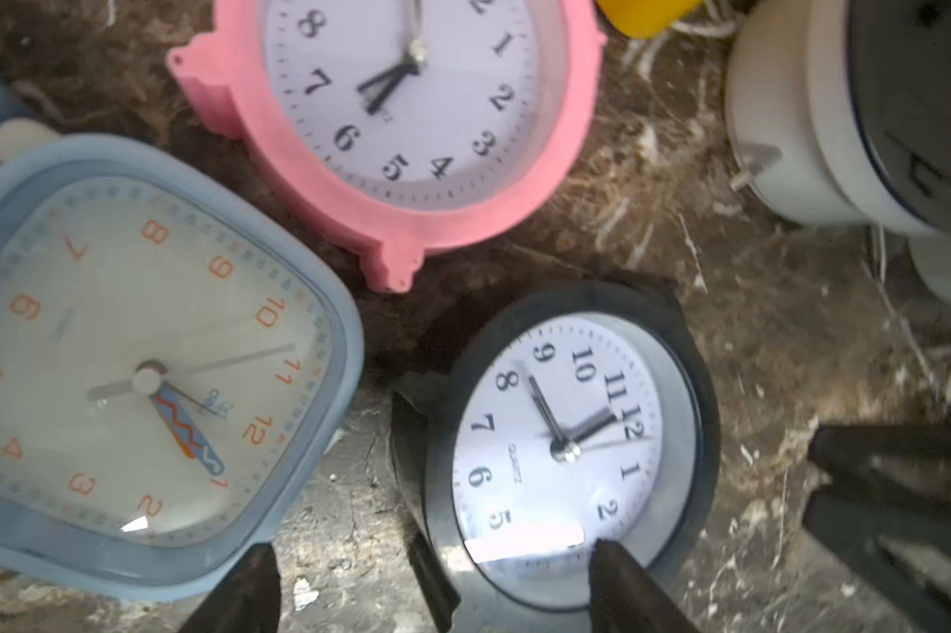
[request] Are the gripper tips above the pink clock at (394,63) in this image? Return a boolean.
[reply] false
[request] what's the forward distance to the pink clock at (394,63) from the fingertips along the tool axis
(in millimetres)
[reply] 87
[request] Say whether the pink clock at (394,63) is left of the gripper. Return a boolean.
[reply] true
